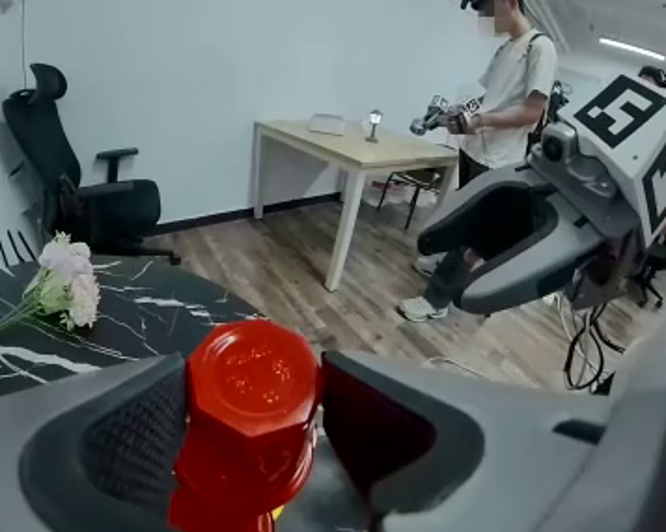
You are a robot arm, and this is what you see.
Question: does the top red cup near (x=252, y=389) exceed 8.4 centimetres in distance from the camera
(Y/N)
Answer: Y

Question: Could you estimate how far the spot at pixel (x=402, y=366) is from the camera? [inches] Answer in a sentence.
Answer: Measured from the camera, the spot at pixel (x=402, y=366) is 4.1 inches away.

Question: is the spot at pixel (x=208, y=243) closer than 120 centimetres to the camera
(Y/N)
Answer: N

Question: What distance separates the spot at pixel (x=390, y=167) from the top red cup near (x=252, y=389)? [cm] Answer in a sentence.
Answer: The vector from the spot at pixel (x=390, y=167) to the top red cup near (x=252, y=389) has a length of 134.2 centimetres.

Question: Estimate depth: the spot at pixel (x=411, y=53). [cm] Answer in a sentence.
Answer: Measured from the camera, the spot at pixel (x=411, y=53) is 222.8 centimetres away.

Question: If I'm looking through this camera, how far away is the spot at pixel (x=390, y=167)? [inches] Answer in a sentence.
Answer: From the viewpoint of this photo, the spot at pixel (x=390, y=167) is 51.5 inches away.

